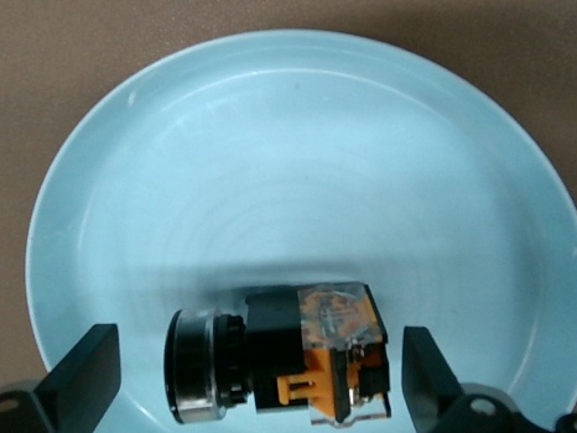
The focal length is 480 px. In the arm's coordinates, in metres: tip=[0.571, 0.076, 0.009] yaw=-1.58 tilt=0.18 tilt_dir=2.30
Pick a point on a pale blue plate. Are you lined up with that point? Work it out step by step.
Pale blue plate: pixel (300, 152)
Going straight down, the gripper lands at: (261, 352)
Gap right in the picture ~ 0.013 m
Gap up in the picture ~ 0.068 m
Picture right, in the arm's axes = (cos(yaw), sin(yaw)) = (cos(-1.58), sin(-1.58)) = (-0.009, -1.000)
Picture up, in the arm's axes = (-sin(yaw), cos(yaw)) = (1.000, -0.009)
Move = gap right * picture right + gap up * picture up = 0.013 * (-0.009, -1.000) + 0.068 * (1.000, -0.009) = (0.068, -0.014) m
Target = tip + move = (0.571, 0.076) + (0.068, -0.014) = (0.639, 0.062) m
Distance to move = sqrt(0.068**2 + (-0.014)**2) = 0.069 m
Lined up (within 0.02 m)? 0.069 >= 0.02, so no
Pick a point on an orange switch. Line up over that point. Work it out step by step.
Orange switch: pixel (300, 354)
Going straight down, the gripper lands at: (261, 352)
Gap right in the picture ~ 0.016 m
Gap up in the picture ~ 0.014 m
Picture right, in the arm's axes = (cos(yaw), sin(yaw)) = (cos(-1.58), sin(-1.58)) = (-0.009, -1.000)
Picture up, in the arm's axes = (-sin(yaw), cos(yaw)) = (1.000, -0.009)
Move = gap right * picture right + gap up * picture up = 0.016 * (-0.009, -1.000) + 0.014 * (1.000, -0.009) = (0.014, -0.016) m
Target = tip + move = (0.571, 0.076) + (0.014, -0.016) = (0.585, 0.060) m
Distance to move = sqrt(0.014**2 + (-0.016)**2) = 0.021 m
Lined up already (within 0.02 m)? 0.021 >= 0.02, so no
